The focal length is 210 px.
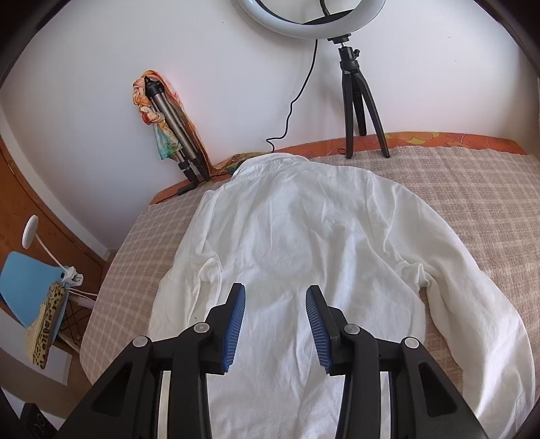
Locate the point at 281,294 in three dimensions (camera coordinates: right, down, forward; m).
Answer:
(0.010, 0.067, 0.228)

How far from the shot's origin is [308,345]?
0.179 meters

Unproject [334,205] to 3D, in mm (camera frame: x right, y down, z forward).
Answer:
(86, -40, 277)

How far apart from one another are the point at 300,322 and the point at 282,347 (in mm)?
32

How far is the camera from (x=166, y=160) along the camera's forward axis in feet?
1.822

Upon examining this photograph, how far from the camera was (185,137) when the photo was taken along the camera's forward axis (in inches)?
16.71

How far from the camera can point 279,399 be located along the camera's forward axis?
0.154 metres

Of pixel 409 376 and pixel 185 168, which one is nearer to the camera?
pixel 409 376

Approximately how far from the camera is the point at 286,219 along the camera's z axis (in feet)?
0.971

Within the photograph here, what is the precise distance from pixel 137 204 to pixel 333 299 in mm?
900

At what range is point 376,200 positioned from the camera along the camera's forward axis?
0.834 feet

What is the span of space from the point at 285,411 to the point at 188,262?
247mm

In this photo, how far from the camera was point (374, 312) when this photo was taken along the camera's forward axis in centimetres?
16.8

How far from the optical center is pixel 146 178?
63.4 centimetres

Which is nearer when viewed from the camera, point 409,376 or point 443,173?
point 409,376

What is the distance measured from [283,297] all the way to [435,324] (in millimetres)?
167

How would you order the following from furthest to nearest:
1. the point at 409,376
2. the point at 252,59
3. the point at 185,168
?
the point at 185,168, the point at 252,59, the point at 409,376
